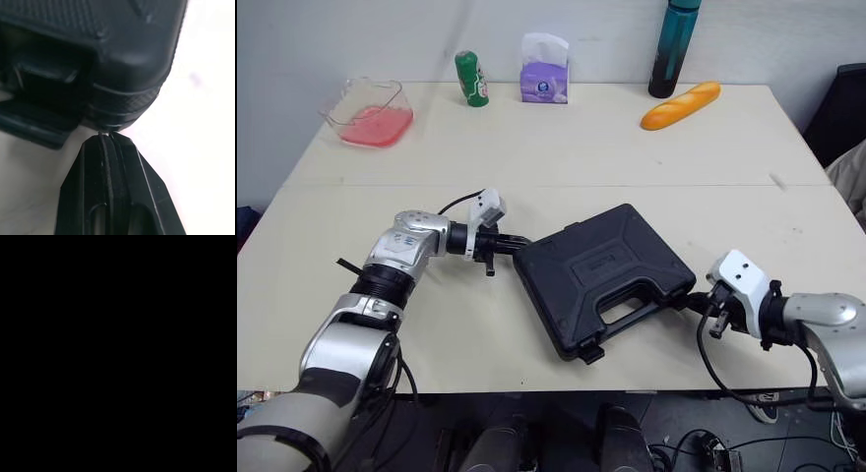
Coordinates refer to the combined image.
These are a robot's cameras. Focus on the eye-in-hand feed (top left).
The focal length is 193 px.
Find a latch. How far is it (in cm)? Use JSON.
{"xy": [30, 122], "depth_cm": 6.3}
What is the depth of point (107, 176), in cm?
6.0
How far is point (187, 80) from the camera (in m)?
0.13
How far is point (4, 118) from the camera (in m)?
0.06
